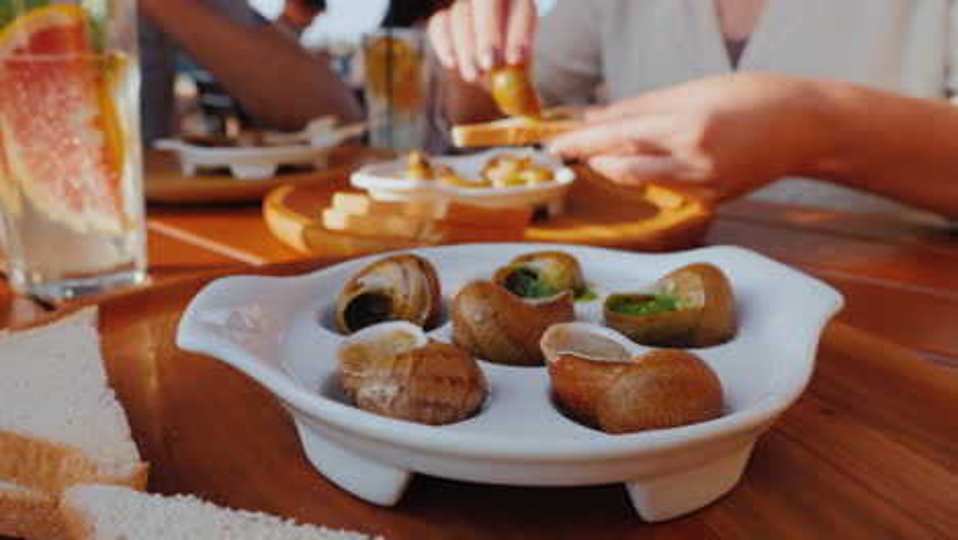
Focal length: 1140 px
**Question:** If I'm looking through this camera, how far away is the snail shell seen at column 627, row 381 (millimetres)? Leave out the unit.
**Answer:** 309

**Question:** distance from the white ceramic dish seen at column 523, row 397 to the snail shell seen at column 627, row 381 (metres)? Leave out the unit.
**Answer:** 0.035

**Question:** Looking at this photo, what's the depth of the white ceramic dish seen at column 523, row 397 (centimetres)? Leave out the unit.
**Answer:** 33.0

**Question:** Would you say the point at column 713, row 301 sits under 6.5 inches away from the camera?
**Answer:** No.

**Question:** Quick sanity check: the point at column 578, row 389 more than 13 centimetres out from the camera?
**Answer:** Yes.

